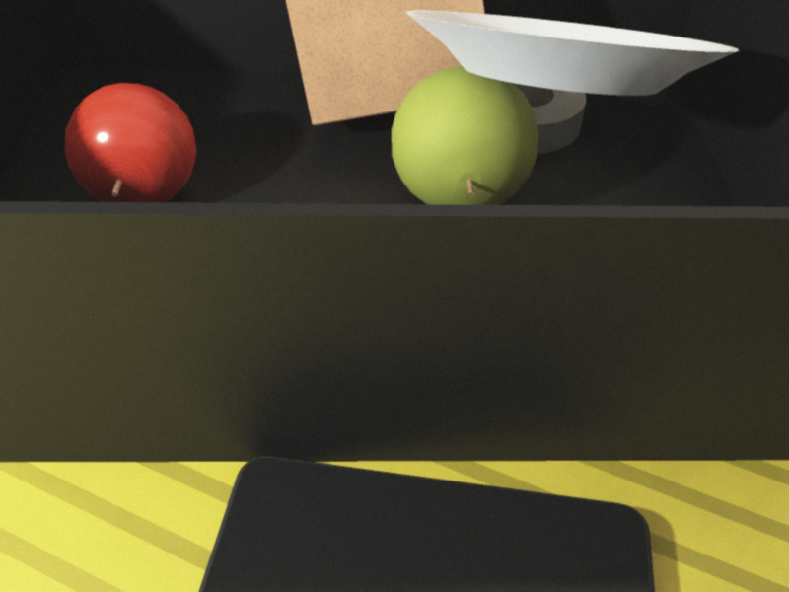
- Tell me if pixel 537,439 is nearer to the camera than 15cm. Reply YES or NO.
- NO
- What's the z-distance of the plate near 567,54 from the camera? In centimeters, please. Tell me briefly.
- 32.0cm or so.
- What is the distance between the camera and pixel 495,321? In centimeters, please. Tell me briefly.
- It's roughly 27.8cm from the lens.
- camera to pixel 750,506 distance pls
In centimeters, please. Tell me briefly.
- About 31.9cm from the camera.
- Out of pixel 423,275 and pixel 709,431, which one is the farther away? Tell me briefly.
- That would be pixel 709,431.
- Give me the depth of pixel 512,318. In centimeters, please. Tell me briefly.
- That's 27.7cm.
